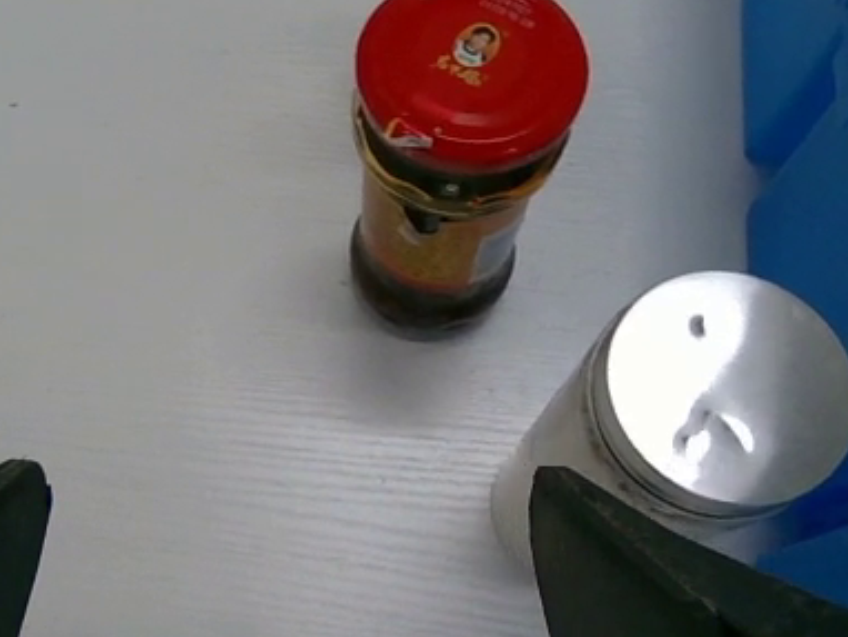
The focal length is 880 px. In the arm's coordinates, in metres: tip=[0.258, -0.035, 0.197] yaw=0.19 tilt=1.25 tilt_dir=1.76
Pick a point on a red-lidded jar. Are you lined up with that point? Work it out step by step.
Red-lidded jar: at (469, 67)
Where the gripper would land if lowered vertically: (296, 610)
Error right in the image ~ 0.047 m
Error up in the image ~ 0.130 m
Image right, in the arm's axes = (cos(yaw), sin(yaw)) = (cos(0.19), sin(0.19)) = (0.982, 0.189)
Image up, in the arm's axes = (-sin(yaw), cos(yaw)) = (-0.189, 0.982)
Move = error right * image right + error up * image up = 0.047 * (0.982, 0.189) + 0.130 * (-0.189, 0.982) = (0.022, 0.137) m
Target = tip + move = (0.258, -0.035) + (0.022, 0.137) = (0.280, 0.102) m
Length of the move = sqrt(0.022**2 + 0.137**2) = 0.139 m
Lined up (within 0.02 m)? 0.139 >= 0.02, so no
